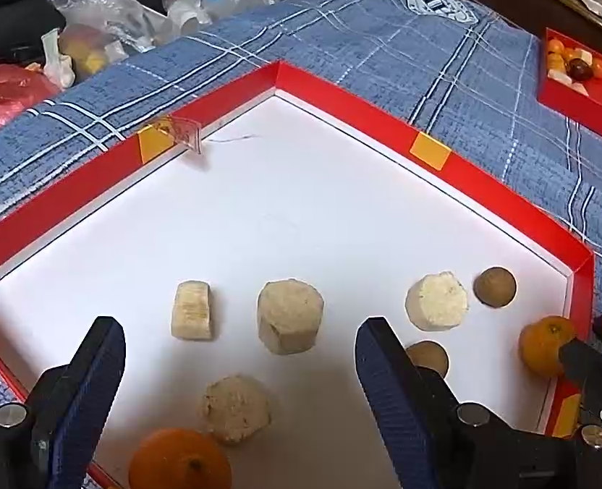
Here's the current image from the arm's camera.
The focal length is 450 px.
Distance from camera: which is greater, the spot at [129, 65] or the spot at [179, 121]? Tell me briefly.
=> The spot at [129, 65], it's more distant.
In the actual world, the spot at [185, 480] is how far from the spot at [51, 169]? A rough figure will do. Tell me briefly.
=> Roughly 18 cm.
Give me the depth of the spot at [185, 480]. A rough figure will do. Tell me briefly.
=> 12 cm, roughly.
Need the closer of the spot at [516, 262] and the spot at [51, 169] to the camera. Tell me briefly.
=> The spot at [51, 169], by the look of it.
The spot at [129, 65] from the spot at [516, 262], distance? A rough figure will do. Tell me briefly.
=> About 31 cm.
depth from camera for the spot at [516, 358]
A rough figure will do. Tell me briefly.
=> Around 22 cm.
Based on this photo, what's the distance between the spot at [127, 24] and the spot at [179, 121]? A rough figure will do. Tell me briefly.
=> Just about 62 cm.
